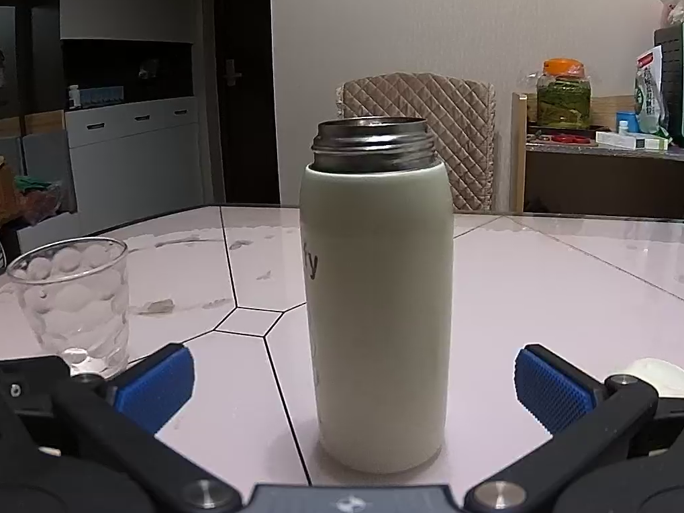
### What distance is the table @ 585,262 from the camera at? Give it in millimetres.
Roughly 482 mm.

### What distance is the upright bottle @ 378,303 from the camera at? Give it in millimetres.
Roughly 188 mm.

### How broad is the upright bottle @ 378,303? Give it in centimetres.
I'd say 6.0 cm.

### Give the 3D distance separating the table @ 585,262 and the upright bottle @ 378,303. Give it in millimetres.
Estimated: 376 mm.

